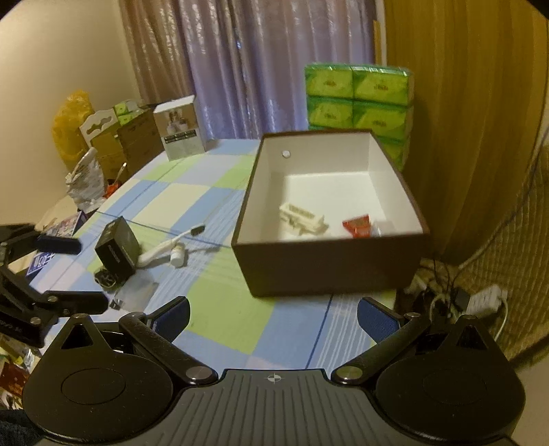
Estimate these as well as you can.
1. depth of the red packet at (358, 226)
1: 18 centimeters
2: 44 centimeters
3: 28 centimeters
4: 12 centimeters
2
2. depth of the small white bottle at (178, 256)
1: 45 centimeters
2: 73 centimeters
1
3. depth of the foil scrap at (138, 292)
1: 42 centimeters
2: 71 centimeters
1
4. depth of point (203, 97)
1: 173 centimeters
2: 115 centimeters
2
5. depth of point (391, 364)
1: 6 centimeters
2: 9 centimeters
1
6. depth of the black box at (118, 250)
1: 22 centimeters
2: 39 centimeters
3: 71 centimeters
4: 12 centimeters
2
7. What's the distance to the white carton at (178, 128) from the camera position?
1: 105 centimeters
2: 73 centimeters
2
8. Point (297, 89) is it farther from camera than point (135, 344)?
1: No
2: Yes
2
